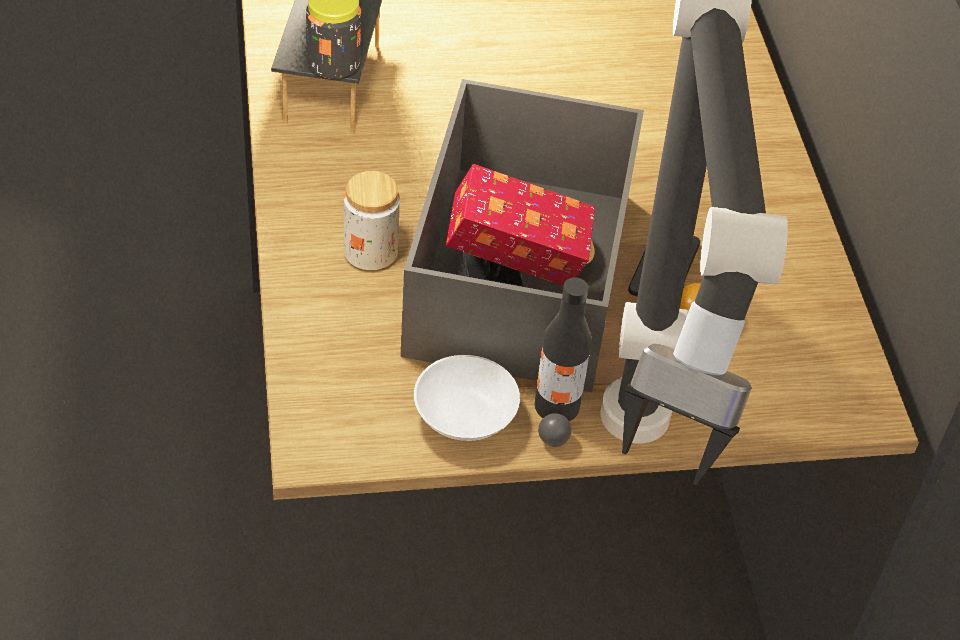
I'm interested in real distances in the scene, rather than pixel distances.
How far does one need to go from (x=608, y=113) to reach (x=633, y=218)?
0.573 ft

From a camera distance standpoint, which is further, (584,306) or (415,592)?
(415,592)

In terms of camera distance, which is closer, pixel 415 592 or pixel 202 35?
pixel 415 592

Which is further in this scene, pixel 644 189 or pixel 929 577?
pixel 929 577

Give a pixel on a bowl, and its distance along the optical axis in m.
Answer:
(466,397), 2.141 m

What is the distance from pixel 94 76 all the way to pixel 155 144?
0.920ft

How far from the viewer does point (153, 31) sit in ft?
12.981

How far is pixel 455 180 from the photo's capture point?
2396 mm

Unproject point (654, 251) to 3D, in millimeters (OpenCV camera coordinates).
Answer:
(206, -81, 1932)

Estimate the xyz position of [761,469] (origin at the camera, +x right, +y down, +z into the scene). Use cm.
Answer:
(50.1, 26.6, 291.8)

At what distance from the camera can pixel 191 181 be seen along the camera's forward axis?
362.6 centimetres

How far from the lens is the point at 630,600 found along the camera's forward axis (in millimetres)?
2984

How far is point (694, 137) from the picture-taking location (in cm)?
183.8

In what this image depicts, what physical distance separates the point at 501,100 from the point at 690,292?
0.386 m

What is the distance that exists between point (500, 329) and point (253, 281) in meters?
1.379

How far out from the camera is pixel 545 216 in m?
2.100

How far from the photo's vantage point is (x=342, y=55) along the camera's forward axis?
7.628 feet

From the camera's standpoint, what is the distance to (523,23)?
267.3 cm

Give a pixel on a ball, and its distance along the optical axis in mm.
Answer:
[554, 430], 2075 mm
